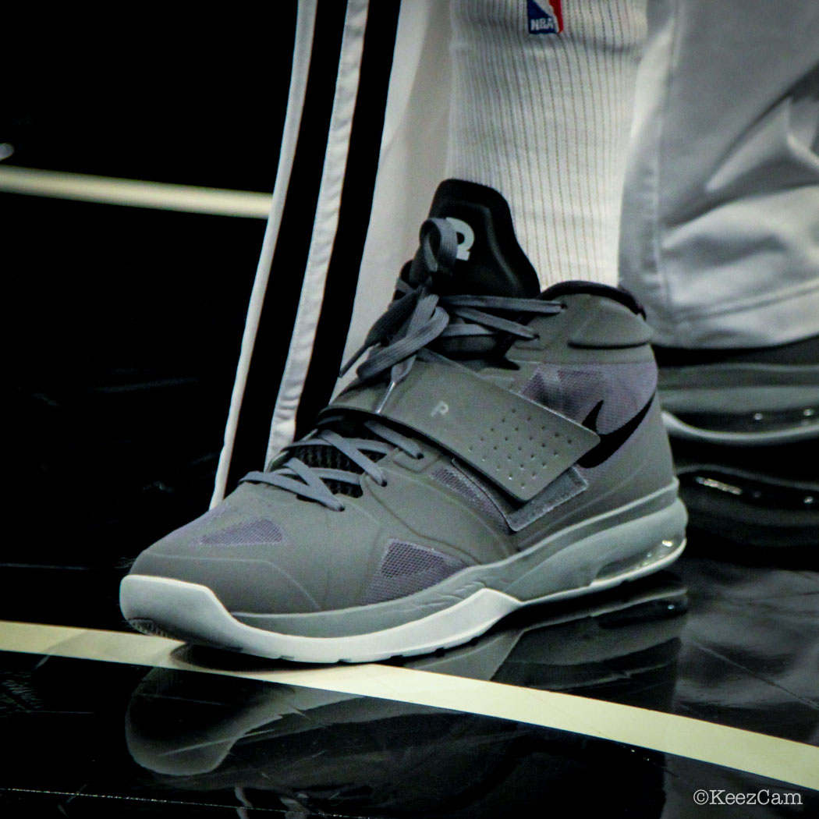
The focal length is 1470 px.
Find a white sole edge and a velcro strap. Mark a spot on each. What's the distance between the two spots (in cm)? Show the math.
White sole edge: pixel (370, 646), depth ≈ 73.2 cm
Velcro strap: pixel (479, 426), depth ≈ 78.2 cm
Difference in the image plane ≈ 12.3 cm
Depth difference = 78.2 − 73.2 = 5.0 cm
Straight-line distance = √(difference in the image plane² + depth difference²) = √(12.3² + 5.0²) = 13.3 cm
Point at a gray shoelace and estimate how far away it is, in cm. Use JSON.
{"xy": [398, 361], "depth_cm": 78.6}
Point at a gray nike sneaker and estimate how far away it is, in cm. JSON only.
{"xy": [440, 471], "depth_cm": 77.6}
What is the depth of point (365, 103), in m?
0.901
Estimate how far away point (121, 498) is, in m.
0.951
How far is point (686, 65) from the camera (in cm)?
107.3
